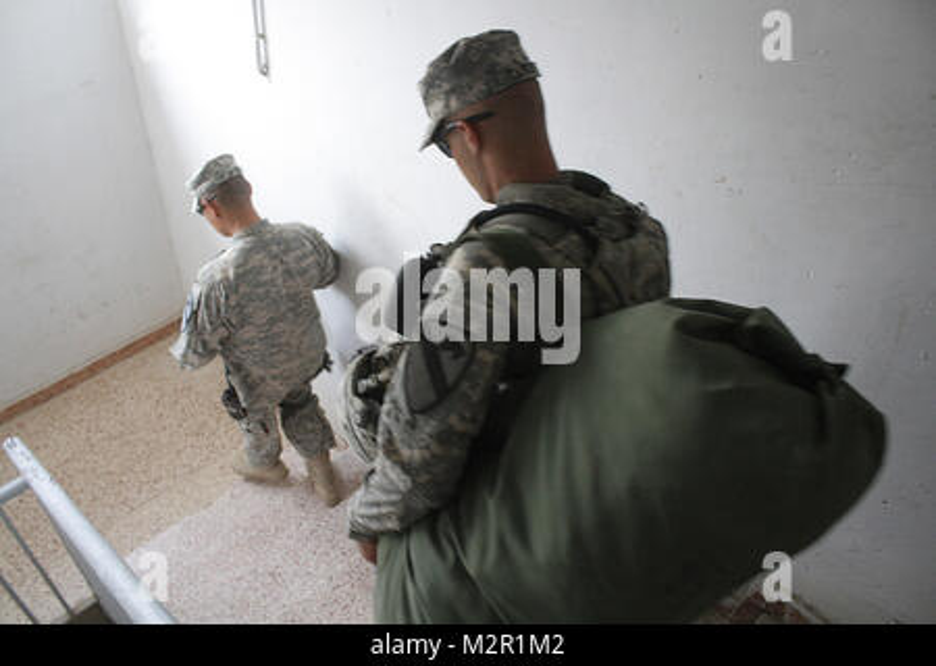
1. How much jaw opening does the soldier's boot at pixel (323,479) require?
0.10 metres.
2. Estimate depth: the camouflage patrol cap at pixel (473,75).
1.46 metres.
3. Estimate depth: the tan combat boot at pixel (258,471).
3.12 metres.
